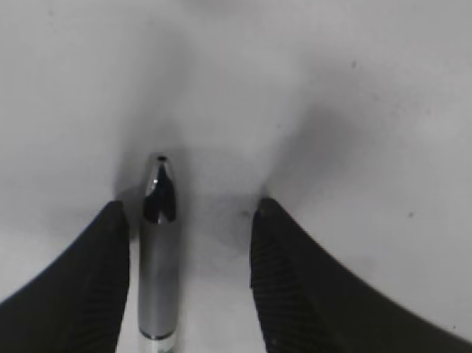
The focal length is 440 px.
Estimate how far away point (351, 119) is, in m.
0.108
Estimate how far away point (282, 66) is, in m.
0.103
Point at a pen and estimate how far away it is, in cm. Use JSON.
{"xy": [159, 223], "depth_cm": 11.3}
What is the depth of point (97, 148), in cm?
11.4
